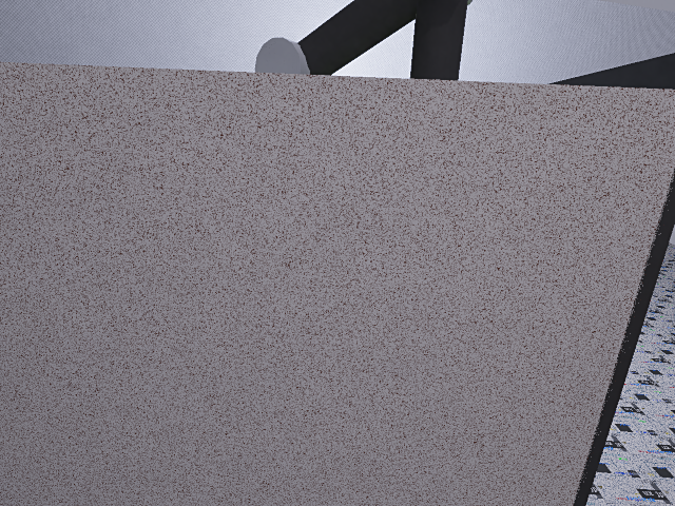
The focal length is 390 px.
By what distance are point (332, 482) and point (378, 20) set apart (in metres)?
0.70

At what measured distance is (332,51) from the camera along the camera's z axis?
579 mm

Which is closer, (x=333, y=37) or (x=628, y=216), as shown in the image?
(x=628, y=216)

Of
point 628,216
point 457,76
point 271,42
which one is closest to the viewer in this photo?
point 628,216

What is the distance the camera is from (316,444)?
23.44 inches

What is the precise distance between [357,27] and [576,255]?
1.403ft

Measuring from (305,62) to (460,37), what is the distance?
0.23 m

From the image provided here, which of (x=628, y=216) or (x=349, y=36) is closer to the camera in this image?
(x=628, y=216)

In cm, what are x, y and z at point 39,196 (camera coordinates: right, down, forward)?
(-38.3, -7.3, 49.9)

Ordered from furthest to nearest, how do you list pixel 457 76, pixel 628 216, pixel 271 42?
pixel 271 42
pixel 457 76
pixel 628 216

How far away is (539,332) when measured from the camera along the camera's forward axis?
51.9 cm

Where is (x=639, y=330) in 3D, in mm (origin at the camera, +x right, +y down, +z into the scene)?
(398, 102, 511)

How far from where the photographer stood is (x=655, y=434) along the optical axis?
1.81 meters

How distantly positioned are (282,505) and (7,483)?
1.528 ft

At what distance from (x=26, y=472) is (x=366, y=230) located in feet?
2.28

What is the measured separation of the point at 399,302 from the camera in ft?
1.70

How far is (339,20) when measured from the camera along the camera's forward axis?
560mm

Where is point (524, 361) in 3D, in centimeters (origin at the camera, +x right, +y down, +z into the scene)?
(25.7, 14.9, 53.3)

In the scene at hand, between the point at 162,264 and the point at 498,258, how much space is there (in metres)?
0.44

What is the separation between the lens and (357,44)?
22.42 inches

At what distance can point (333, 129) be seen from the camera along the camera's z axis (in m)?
0.46

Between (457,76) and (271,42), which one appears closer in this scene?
(457,76)

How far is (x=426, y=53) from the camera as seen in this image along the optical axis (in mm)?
522
